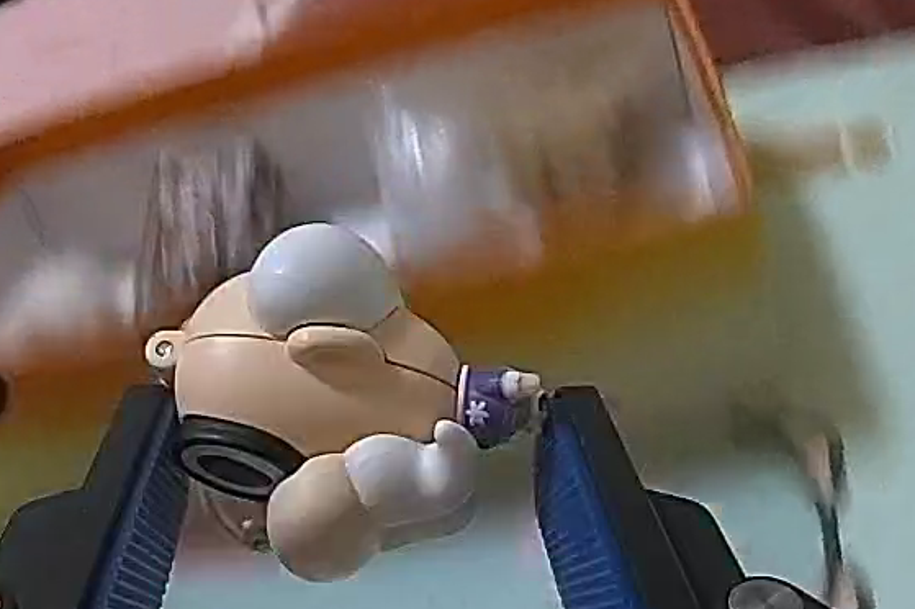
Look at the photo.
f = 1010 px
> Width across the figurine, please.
About 4.1cm, judging by the image.
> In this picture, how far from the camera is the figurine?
11.5cm from the camera.
